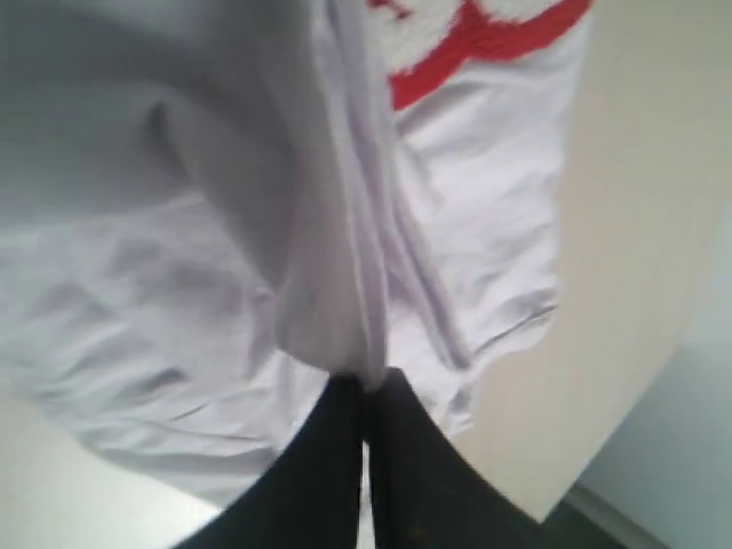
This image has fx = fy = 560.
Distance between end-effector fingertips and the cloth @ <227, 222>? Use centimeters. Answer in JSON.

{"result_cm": 6.1}

